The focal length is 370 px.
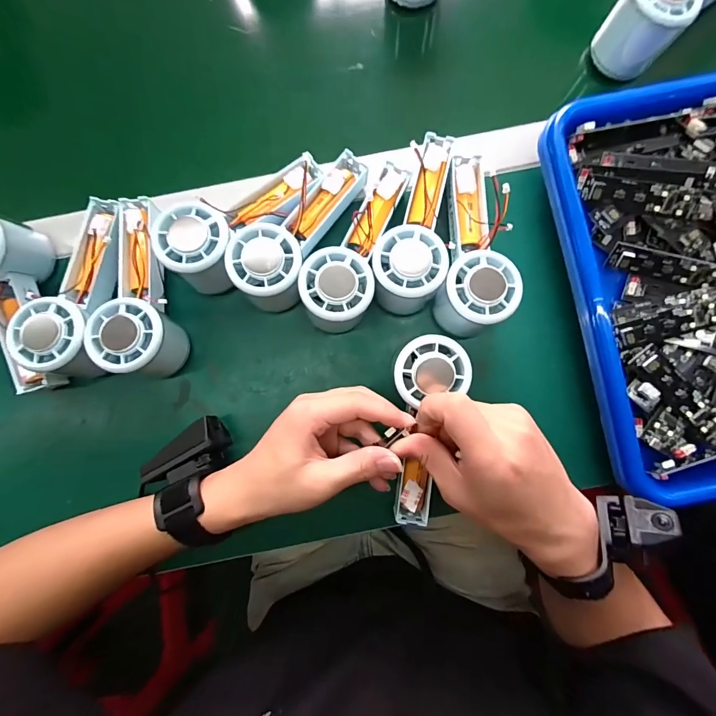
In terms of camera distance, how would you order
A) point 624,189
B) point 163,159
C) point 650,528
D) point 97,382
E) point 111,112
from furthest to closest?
point 163,159 → point 111,112 → point 97,382 → point 624,189 → point 650,528

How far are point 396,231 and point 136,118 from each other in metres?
1.342

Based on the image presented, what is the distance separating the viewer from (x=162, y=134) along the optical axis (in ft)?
4.220

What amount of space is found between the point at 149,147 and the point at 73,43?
32.6 cm

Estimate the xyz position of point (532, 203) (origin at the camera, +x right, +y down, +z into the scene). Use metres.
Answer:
(0.156, -0.138, 0.333)

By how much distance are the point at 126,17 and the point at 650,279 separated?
1454mm

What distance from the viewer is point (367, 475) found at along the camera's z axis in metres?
0.255

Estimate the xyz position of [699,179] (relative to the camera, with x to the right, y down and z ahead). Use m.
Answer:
(0.267, -0.139, 0.290)

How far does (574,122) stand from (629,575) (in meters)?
0.382

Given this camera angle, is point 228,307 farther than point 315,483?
Yes

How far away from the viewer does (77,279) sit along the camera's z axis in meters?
0.304

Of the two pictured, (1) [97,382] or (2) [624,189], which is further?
(1) [97,382]

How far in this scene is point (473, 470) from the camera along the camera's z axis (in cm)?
21.3

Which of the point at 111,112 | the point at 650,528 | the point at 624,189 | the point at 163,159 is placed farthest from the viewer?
the point at 163,159

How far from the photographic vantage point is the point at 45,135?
3.258 ft

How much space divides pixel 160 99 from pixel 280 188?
1300 mm

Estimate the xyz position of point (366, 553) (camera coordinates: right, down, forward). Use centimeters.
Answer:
(1.1, 24.5, 46.6)

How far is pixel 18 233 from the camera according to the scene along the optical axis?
302mm

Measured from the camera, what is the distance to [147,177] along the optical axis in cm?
130.6

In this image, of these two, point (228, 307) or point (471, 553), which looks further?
point (471, 553)

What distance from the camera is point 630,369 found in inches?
11.83

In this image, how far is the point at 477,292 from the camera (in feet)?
0.917

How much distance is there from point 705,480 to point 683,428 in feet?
0.135
